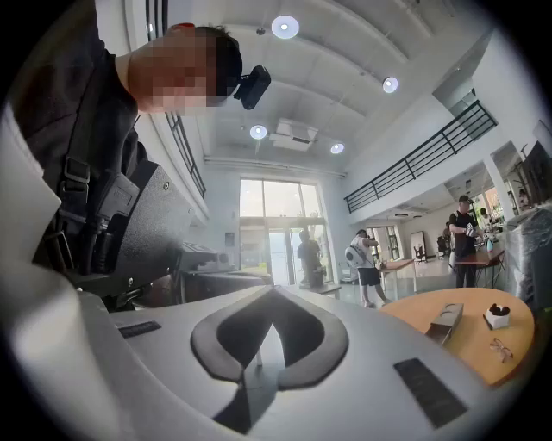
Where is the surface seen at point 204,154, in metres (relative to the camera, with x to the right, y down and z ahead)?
(-2.975, -2.595, 4.693)

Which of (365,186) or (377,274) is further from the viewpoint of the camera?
(365,186)

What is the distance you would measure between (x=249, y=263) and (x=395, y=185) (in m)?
6.28

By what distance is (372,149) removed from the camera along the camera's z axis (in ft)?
15.10

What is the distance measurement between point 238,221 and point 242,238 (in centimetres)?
65.4

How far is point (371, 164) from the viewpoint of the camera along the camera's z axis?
4782mm

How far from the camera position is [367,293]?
93.15 inches

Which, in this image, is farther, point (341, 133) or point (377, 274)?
point (341, 133)

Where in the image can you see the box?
(446, 321)

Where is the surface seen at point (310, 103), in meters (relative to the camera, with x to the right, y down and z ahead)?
(1.225, -4.179, 3.815)

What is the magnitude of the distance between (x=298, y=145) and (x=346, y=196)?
11.888 ft

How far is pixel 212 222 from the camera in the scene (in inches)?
173.19

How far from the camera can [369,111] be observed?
3811 millimetres

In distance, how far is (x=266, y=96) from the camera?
11.490 feet

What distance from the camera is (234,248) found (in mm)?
4366

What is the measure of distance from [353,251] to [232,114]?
572.2cm

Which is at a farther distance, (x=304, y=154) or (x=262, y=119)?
(x=304, y=154)

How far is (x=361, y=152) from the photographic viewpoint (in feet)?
16.93
